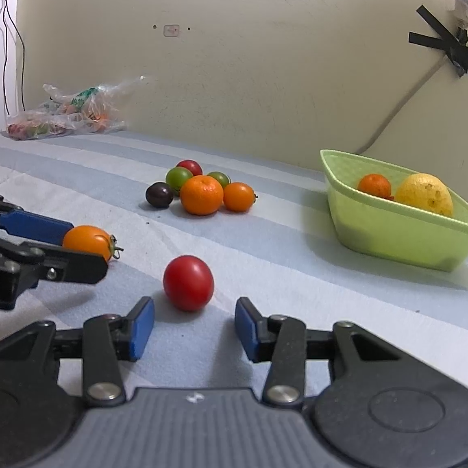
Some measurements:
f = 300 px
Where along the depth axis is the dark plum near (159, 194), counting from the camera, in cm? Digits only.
28

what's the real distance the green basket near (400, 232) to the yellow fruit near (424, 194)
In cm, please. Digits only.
7

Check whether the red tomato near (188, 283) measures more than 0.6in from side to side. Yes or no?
yes

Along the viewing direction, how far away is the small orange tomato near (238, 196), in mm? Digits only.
279

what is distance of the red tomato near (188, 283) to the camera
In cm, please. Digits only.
16

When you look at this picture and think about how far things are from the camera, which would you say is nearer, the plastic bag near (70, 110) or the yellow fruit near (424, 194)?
yellow fruit

